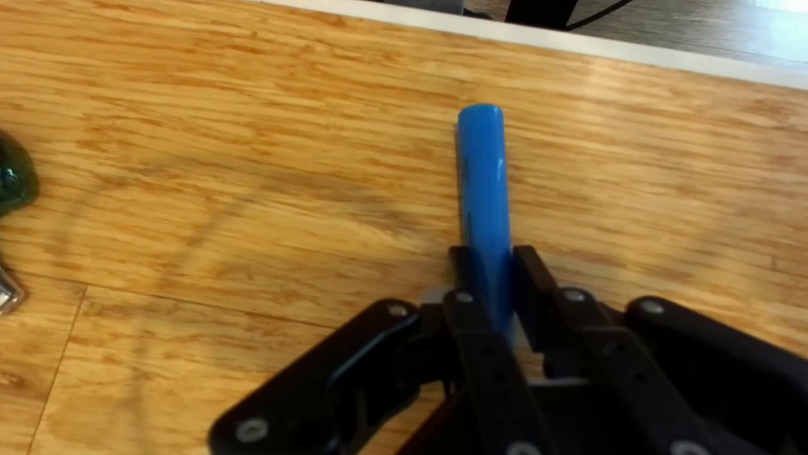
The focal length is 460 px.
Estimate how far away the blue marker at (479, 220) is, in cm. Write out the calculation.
Real size ~ 1.8 cm
Edges: (461, 222), (509, 219)
Size in the image = sqrt((509 - 461)**2 + (222 - 219)**2) = 48 px
Depth = focal length * real size / size in the image = 460 * 1.8 / 48 = 17.2 cm
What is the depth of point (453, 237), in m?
0.18
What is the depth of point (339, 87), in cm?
19.9
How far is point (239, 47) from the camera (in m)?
0.20
